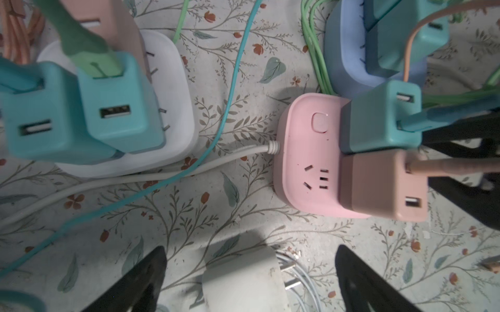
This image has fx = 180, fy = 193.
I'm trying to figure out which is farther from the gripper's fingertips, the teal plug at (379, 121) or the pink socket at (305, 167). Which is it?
The teal plug.
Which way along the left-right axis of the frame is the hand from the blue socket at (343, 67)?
Left.
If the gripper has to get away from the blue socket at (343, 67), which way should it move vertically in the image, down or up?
Down.
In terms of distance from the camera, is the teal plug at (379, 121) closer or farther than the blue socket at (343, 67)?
Closer.
